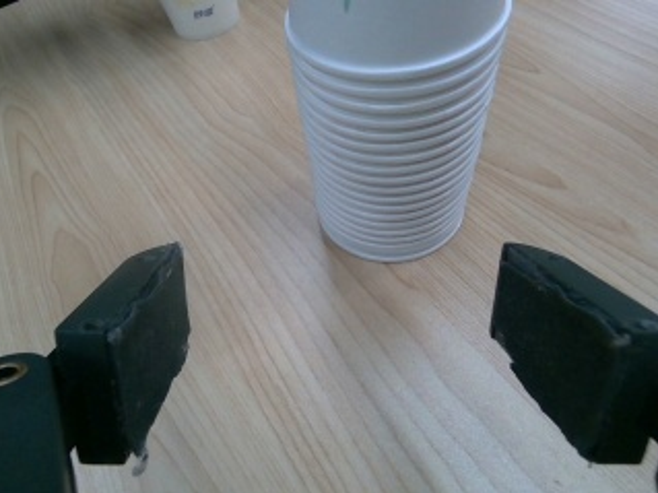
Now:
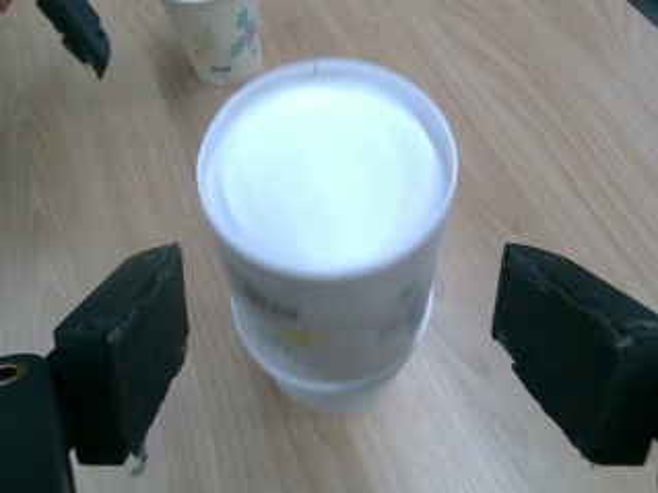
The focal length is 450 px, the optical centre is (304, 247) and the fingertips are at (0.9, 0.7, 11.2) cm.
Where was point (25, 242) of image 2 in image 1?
[26, 200]
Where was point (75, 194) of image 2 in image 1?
[73, 149]
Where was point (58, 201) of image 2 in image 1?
[56, 158]
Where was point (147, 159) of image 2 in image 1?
[147, 108]
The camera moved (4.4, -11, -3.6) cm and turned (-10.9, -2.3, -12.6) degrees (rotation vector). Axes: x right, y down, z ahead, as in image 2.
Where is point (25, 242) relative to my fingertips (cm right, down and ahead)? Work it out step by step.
Same point in image 1: (26, 200)
Lens distortion: small
Corrected for the turn = (26, 200) rotated by (10.9, 2.3, 12.6) degrees = (64, 53)
Parallax in y = 53 - 242 = -189 px
Pixels from centre = 53 - 247 = -194 px
Depth = (focal length * move down - pixels from centre * move ahead) / parallax = (450 * (-11) - (-194) * (-3.6)) / (-189) = (-4950 - 698.4) / (-189) = -5648.4 / (-189) = 29.9 cm
Right of the camera ≈ -18.7 cm
Down from the camera ≈ -0.3 cm
Offset = (right, down, depth) - fingertips = (-18.7, -0.3, 29.9) - (0.9, 0.7, 11.2) = (-19.6, -1.0, 18.7) cm
Is that point where the fingertips would close? no
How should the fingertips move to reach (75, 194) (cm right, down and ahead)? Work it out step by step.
Same point in image 1: (73, 149)
Lens distortion: small
Corrected for the turn = (73, 149) rotated by (10.9, 2.3, 12.6) degrees = (117, 8)
Parallax in y = 8 - 194 = -186 px
Pixels from centre = 8 - 247 = -239 px
Depth = (focal length * move down - pixels from centre * move ahead) / parallax = (450 * (-11) - (-239) * (-3.6)) / (-186) = (-4950 - 860.4) / (-186) = -5810.4 / (-186) = 31.2 cm
Right of the camera = (x - centre x) * depth / focal length = (75 - 304) * 31.2 / 450 = -15.9 cm
Down from the camera = (y - centre y) * depth / focal length = (194 - 247) * 31.2 / 450 = -3.7 cm
Offset = (right, down, depth) - fingertips = (-15.9, -3.7, 31.2) - (0.9, 0.7, 11.2) = (-16.8, -4.4, 20.0) cm
Is that point where the fingertips would close? no
